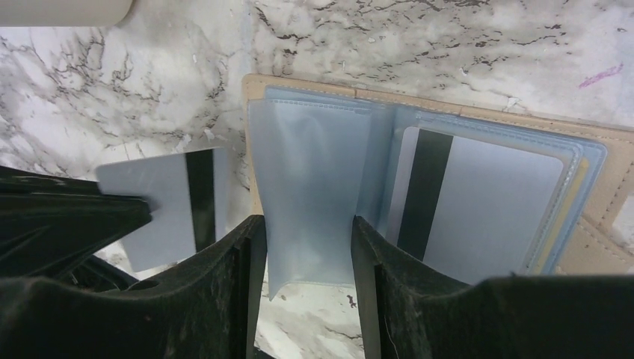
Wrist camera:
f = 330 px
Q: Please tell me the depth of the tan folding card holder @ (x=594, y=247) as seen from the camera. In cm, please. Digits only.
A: 12.1
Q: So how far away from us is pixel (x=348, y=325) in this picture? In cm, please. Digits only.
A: 20.2
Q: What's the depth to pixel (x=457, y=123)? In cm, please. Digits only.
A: 12.5
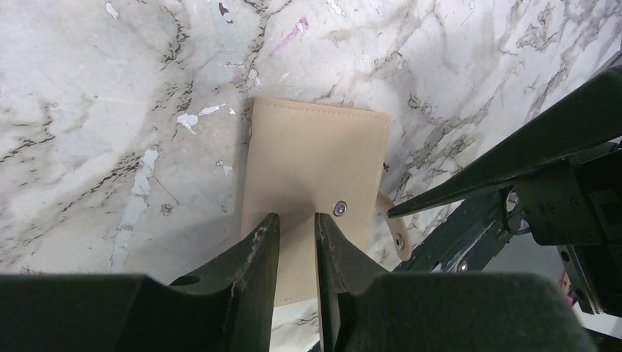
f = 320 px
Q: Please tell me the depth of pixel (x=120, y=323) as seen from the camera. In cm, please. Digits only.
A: 3.3
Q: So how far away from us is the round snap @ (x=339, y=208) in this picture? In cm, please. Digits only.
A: 16.9
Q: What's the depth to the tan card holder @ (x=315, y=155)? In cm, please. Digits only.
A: 15.2
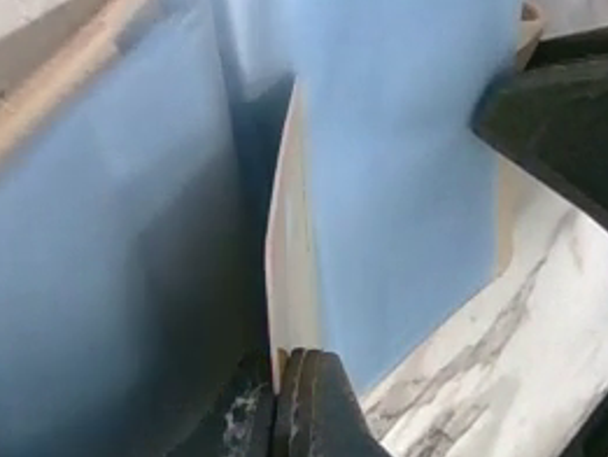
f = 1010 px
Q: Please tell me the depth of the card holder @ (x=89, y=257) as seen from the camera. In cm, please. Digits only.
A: 13.4
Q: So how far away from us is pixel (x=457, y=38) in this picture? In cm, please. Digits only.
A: 18.7
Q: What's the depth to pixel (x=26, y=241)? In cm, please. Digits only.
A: 12.6
